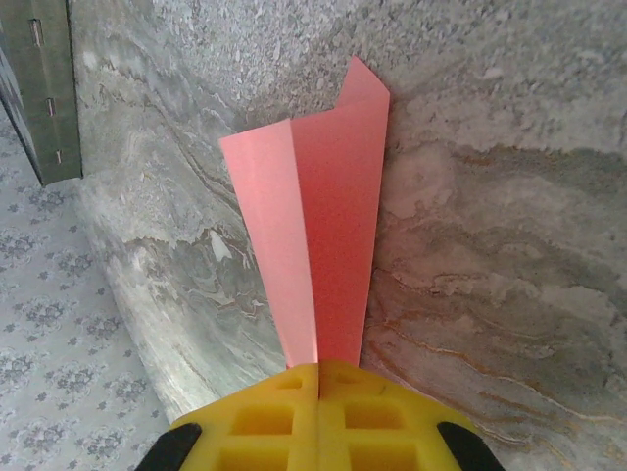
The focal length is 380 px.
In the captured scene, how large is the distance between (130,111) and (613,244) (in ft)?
0.83

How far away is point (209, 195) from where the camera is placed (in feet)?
0.63

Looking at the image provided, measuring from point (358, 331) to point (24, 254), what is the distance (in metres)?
0.66

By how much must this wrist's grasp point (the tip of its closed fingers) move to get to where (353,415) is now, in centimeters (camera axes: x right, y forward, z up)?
(0.6, -2.2, 0.2)

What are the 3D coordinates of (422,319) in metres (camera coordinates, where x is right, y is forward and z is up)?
(0.030, 0.108, -0.024)

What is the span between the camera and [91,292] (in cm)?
63.7

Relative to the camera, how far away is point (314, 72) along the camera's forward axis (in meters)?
0.11

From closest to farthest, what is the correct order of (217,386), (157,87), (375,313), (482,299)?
(482,299) < (375,313) < (157,87) < (217,386)

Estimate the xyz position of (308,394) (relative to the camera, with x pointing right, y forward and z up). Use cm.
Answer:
(-0.1, 7.3, -3.0)

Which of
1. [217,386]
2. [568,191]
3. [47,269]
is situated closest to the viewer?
[568,191]

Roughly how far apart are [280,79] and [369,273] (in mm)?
66

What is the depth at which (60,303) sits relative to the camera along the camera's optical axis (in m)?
0.61

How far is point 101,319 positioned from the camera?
63.8cm

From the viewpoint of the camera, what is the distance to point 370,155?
0.313ft

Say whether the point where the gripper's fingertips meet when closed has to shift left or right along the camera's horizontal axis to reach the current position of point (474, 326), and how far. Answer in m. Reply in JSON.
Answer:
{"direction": "right", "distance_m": 0.039}

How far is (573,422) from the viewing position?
0.274ft

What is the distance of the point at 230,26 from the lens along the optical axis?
12.8cm

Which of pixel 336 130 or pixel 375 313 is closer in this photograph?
pixel 336 130

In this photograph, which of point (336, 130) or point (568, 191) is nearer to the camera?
point (568, 191)

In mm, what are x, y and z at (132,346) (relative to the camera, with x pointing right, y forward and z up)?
(-315, 658, -192)

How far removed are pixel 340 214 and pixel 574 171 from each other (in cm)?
5.4

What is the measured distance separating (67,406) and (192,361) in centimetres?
39.5

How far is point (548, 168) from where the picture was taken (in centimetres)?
7.0

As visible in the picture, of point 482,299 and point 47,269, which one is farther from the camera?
point 47,269

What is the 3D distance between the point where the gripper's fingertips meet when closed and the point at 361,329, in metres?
0.04

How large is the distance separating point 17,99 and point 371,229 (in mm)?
369

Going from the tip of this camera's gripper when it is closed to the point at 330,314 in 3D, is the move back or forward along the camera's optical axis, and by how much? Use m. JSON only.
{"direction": "forward", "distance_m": 0.024}
